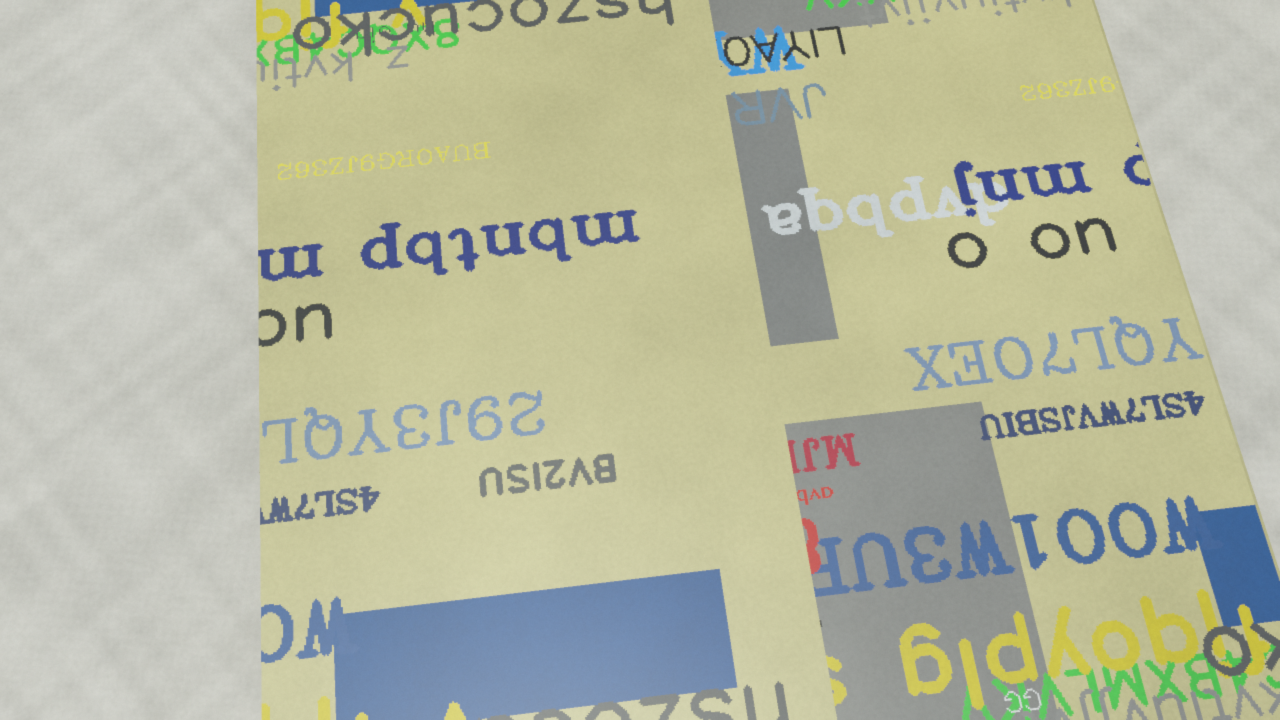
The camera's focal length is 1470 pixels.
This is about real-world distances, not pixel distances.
- pixel (x=1141, y=365) to pixel (x=798, y=26) straight line: 96 mm
- pixel (x=777, y=625) vs pixel (x=310, y=37) closest: pixel (x=777, y=625)
- est. distance pixel (x=76, y=287) to pixel (x=501, y=66): 96 mm
- pixel (x=798, y=26) range from camera: 297 mm
- larger camera distance pixel (x=76, y=287) or pixel (x=1169, y=524): pixel (x=76, y=287)
- depth reading for pixel (x=1141, y=365): 263 mm
- pixel (x=310, y=37) ↔ pixel (x=1169, y=524) distance: 189 mm
- range to pixel (x=501, y=66): 293 mm
